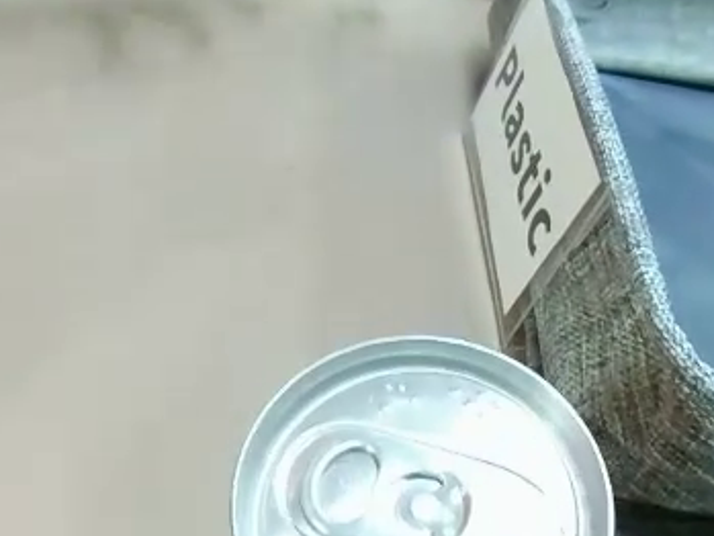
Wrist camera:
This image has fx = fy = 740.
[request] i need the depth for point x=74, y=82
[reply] Estimated at 0.355 m.
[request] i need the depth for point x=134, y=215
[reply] Estimated at 0.295 m.
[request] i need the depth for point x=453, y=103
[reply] Estimated at 0.355 m.
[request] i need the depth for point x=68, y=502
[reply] Estimated at 0.213 m.
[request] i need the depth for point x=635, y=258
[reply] Estimated at 0.170 m.
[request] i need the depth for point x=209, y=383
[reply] Estimated at 0.245 m.
